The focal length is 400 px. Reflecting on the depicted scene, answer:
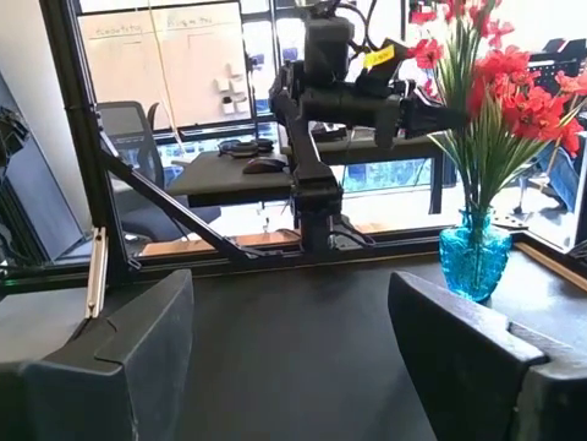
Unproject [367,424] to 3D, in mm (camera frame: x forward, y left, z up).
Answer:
(381, -70, -194)

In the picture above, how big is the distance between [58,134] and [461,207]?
348.6 cm

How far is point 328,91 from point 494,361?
48.3 cm

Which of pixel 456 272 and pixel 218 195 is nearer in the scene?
pixel 456 272

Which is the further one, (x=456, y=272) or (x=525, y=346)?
(x=456, y=272)

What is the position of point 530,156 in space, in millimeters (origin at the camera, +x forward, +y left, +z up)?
(498, -286, 78)

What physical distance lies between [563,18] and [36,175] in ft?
14.163

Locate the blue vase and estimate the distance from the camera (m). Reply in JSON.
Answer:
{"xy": [476, 256], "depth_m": 0.552}

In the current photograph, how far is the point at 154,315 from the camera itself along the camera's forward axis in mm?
73

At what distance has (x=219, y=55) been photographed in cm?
321.6

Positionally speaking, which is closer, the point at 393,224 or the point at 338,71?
the point at 338,71

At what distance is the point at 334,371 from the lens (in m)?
0.451

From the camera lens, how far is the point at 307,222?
696 mm

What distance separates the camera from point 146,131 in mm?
2580

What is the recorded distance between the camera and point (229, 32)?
3.190 metres

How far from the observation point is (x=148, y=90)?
10.425 ft

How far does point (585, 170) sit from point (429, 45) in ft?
7.712

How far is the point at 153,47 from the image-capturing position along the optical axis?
3102 mm
